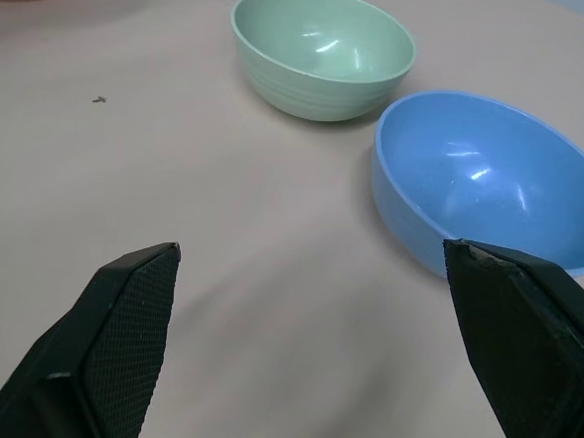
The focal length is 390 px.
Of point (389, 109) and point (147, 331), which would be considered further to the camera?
point (389, 109)

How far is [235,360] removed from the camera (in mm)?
176

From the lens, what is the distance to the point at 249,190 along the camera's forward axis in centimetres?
23.8

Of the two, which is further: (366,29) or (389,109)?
(366,29)

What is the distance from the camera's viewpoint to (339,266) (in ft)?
0.71

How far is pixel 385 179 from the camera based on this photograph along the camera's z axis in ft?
0.65

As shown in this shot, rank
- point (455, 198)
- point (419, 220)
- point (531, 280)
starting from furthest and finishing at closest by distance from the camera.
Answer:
point (455, 198), point (419, 220), point (531, 280)

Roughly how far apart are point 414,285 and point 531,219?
94 mm

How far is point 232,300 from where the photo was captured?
0.19m

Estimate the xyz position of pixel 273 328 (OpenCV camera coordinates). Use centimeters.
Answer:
(-0.9, 5.2, 18.9)

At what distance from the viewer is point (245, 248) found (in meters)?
0.21

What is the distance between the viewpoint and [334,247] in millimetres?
225

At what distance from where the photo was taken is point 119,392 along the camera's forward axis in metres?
0.07

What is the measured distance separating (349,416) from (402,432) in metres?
0.02

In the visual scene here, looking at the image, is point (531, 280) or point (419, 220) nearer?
point (531, 280)

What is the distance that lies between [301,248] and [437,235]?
73 millimetres

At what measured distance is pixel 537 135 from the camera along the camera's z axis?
10.00 inches

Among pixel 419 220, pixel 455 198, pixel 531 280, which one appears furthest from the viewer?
pixel 455 198

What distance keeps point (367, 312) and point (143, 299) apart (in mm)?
147

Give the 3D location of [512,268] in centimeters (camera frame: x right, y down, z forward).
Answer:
(3.9, 0.9, 7.0)

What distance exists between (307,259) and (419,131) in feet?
0.38

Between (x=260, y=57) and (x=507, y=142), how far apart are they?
6.72 inches

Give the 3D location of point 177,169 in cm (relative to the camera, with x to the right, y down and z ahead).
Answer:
(-7.1, -3.1, 23.8)
